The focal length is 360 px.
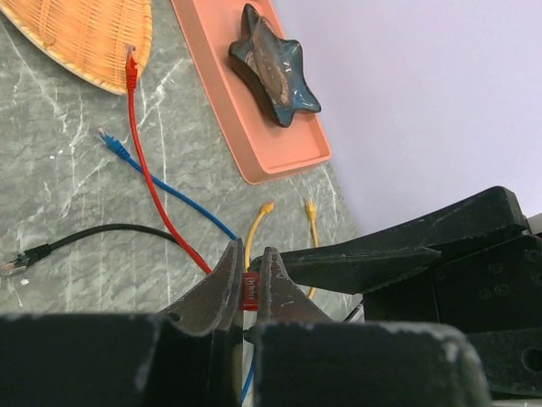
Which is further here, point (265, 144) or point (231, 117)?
point (265, 144)

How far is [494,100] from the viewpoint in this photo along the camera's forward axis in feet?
2.000

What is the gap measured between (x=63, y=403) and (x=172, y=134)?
18.36 inches

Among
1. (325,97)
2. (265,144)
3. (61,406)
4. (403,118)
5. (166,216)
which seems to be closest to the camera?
(61,406)

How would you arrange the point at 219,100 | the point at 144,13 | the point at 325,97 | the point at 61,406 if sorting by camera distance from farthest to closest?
the point at 325,97, the point at 219,100, the point at 144,13, the point at 61,406

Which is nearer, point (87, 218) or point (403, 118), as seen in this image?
point (87, 218)

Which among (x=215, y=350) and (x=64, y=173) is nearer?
(x=215, y=350)

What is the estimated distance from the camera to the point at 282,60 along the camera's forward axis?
2.093 feet

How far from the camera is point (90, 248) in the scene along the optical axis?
353 millimetres

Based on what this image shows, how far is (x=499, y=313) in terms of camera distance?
0.484 ft

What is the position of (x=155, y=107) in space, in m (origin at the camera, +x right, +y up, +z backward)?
(-0.149, 0.123, -0.463)

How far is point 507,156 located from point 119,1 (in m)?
0.646

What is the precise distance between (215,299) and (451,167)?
69.1cm

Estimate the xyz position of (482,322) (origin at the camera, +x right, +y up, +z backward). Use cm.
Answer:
(9.1, -5.1, -15.2)

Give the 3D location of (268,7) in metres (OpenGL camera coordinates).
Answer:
(-0.005, 0.374, -0.690)

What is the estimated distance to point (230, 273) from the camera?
4.18 inches

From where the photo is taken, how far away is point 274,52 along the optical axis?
24.13 inches

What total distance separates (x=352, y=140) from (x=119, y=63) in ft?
1.643

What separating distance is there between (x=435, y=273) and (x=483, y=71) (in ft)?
1.891

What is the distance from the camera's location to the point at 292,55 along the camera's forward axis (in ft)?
2.173

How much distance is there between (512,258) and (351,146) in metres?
0.650

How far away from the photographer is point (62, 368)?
31mm

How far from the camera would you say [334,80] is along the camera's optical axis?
76.4cm
